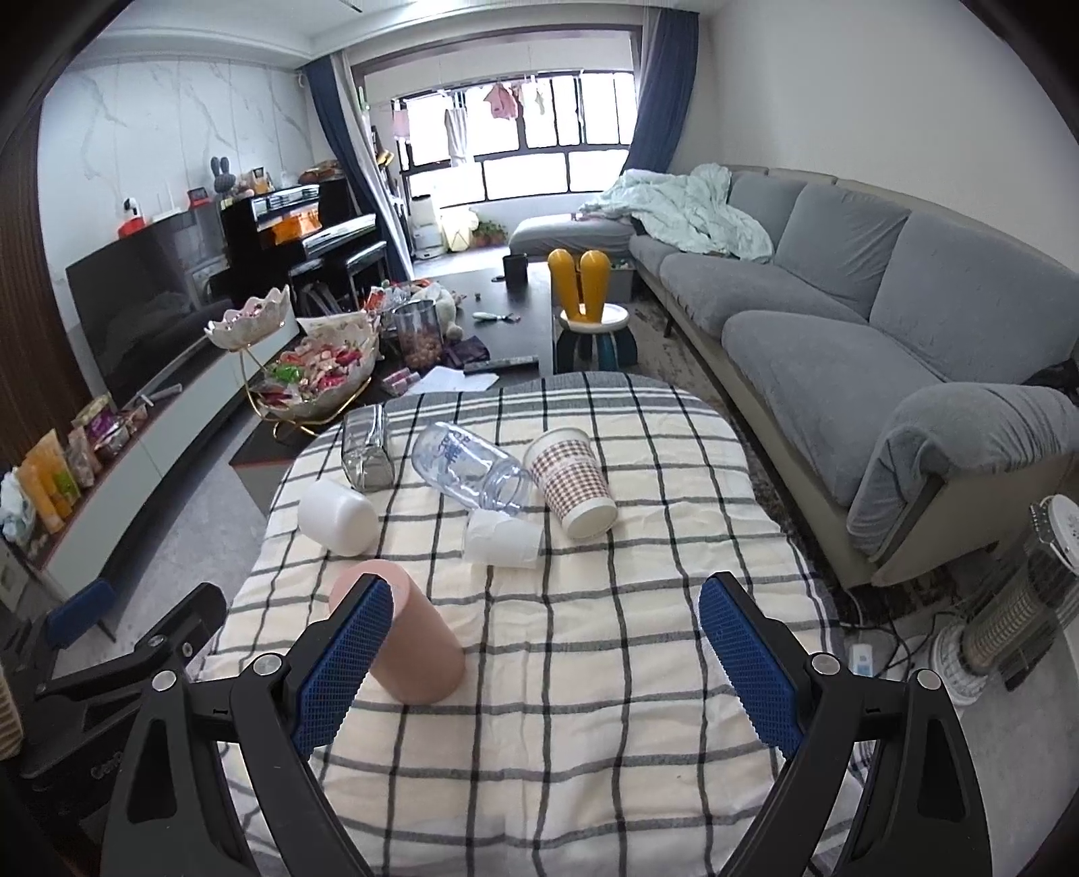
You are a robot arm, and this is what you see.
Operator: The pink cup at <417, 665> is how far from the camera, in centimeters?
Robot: 24.5 cm
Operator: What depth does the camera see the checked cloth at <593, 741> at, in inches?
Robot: 9.5 in
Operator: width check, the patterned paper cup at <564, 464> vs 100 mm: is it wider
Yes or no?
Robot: No
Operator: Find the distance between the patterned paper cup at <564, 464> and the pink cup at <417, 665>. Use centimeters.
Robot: 21.9 cm
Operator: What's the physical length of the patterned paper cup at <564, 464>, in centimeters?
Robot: 11.0 cm
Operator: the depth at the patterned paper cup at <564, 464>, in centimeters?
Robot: 38.5 cm
